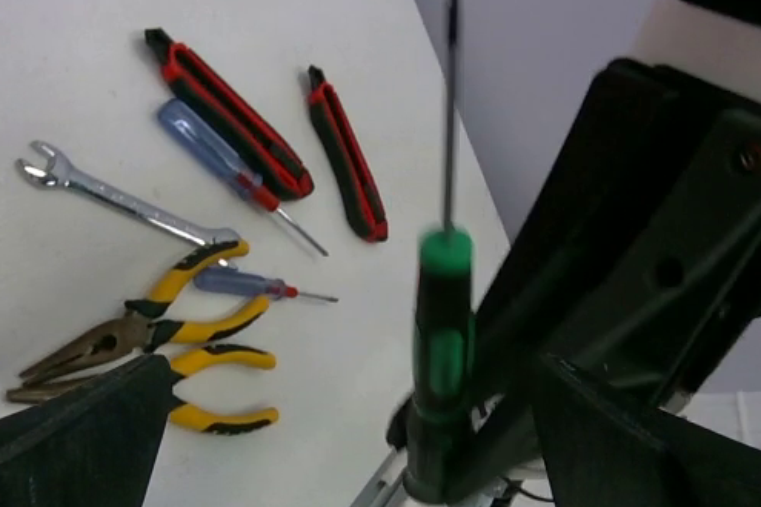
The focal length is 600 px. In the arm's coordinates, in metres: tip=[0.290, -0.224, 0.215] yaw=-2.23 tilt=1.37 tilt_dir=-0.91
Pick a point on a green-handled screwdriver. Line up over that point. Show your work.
Green-handled screwdriver: pixel (445, 312)
Going straight down, the gripper lands at: (348, 367)
Error right in the image: about -0.019 m (measured in the arm's xy plane; from this camera angle, the point appears right of the landing spot)
Error up in the image: about 0.000 m
Image right, in the arm's axes = (cos(yaw), sin(yaw)) = (cos(-2.23), sin(-2.23)) = (-0.612, -0.790)
Image up, in the arm's axes = (-sin(yaw), cos(yaw)) = (0.790, -0.612)
Move = error right * image right + error up * image up = -0.019 * (-0.612, -0.790) + 0.000 * (0.790, -0.612) = (0.012, 0.015) m
Goal = tip + move = (0.290, -0.224) + (0.012, 0.015) = (0.302, -0.209) m
Length of the move = sqrt(0.012^2 + 0.015^2) = 0.019 m
Lined up before the move (within 0.02 m)? 0.019 < 0.02, so yes
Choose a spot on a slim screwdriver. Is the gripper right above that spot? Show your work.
Slim screwdriver: pixel (174, 115)
Going straight down, the gripper lands at: (348, 367)
Error right in the image: about 0.055 m (measured in the arm's xy plane; from this camera angle, the point appears left of the landing spot)
Error up in the image: about 0.212 m
Image right, in the arm's axes = (cos(yaw), sin(yaw)) = (cos(-2.23), sin(-2.23)) = (-0.612, -0.790)
Image up, in the arm's axes = (-sin(yaw), cos(yaw)) = (0.790, -0.612)
Move = error right * image right + error up * image up = 0.055 * (-0.612, -0.790) + 0.212 * (0.790, -0.612) = (0.134, -0.173) m
Goal = tip + move = (0.290, -0.224) + (0.134, -0.173) = (0.424, -0.397) m
Length of the move = sqrt(0.134^2 + (-0.173)^2) = 0.219 m
Lined up (within 0.02 m)? 0.219 >= 0.02, so no
